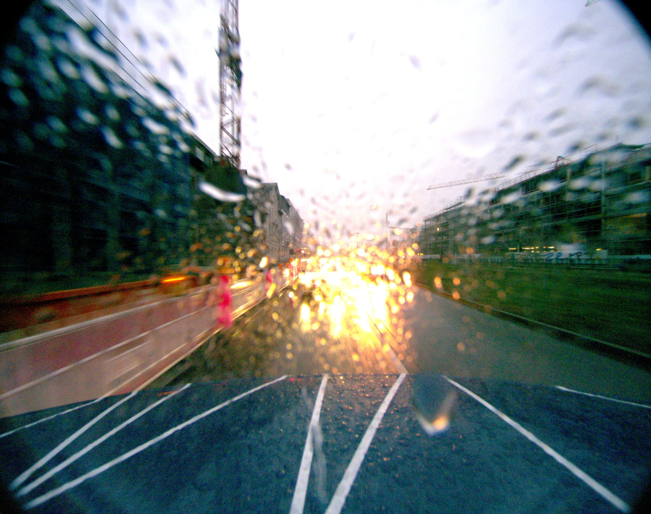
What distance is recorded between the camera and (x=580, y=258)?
3537 centimetres

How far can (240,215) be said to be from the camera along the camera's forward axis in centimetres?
1004

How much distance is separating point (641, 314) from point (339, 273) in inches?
370

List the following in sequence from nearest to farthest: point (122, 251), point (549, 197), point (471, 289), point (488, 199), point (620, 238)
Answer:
point (122, 251) < point (471, 289) < point (620, 238) < point (549, 197) < point (488, 199)

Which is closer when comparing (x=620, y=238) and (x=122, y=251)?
(x=122, y=251)

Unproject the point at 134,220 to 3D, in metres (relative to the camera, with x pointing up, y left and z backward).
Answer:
(1.93, 9.59, -11.42)

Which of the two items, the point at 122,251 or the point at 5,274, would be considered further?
the point at 122,251

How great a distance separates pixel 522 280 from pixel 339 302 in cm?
1551

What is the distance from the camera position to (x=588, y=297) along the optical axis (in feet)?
29.2

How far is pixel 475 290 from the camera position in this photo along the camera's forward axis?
10.2 metres

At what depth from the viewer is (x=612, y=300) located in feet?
27.6

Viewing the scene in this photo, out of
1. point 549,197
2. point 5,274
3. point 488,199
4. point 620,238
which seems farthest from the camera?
point 488,199

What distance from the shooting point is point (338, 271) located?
11.7 meters

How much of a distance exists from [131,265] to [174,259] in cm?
306

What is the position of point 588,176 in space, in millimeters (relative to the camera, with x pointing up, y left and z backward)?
(14631, -46309, -40421)

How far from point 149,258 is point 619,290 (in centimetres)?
2412

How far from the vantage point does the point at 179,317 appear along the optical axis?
132 inches

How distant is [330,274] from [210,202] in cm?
609

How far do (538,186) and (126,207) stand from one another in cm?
7888

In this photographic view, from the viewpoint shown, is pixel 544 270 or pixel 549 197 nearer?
pixel 544 270

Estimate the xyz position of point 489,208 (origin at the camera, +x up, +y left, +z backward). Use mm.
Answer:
(14697, -46969, -66096)

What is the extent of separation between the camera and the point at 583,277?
18560 millimetres

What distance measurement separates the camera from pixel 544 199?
49.0 meters
